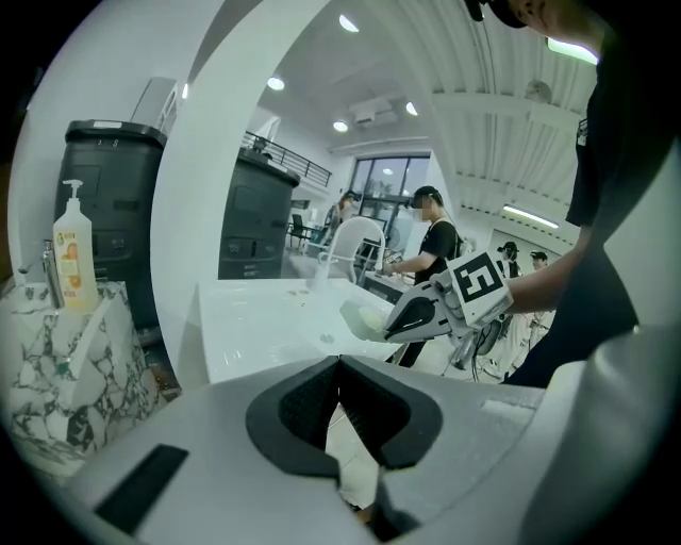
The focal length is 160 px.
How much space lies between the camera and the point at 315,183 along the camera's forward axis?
20.675 ft

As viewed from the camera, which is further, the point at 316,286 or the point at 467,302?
the point at 316,286

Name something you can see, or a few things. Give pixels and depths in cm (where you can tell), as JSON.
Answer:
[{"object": "soap bottle", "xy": [71, 250]}, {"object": "soap dish", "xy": [366, 316], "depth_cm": 25.5}]

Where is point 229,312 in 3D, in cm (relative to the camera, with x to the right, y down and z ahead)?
(-28.5, 10.2, 35.7)

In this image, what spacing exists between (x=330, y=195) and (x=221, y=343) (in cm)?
748.9

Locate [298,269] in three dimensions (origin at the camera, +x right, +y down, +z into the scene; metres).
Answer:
(-0.298, -0.020, 1.112)

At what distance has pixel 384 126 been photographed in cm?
430.1

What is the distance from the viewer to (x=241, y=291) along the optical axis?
46.3cm

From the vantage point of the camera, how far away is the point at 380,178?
5690 mm

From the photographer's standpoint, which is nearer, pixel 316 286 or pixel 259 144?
pixel 316 286

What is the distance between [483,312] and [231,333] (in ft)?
1.415

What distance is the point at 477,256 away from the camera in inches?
6.70

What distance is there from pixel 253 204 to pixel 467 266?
88.8 cm

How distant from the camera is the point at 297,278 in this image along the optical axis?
1.103 metres

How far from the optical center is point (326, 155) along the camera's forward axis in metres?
6.056

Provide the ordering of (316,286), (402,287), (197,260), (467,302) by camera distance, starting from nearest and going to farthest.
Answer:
(467,302), (197,260), (316,286), (402,287)

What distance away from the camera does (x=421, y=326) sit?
0.221 metres

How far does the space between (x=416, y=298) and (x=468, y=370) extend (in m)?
2.159
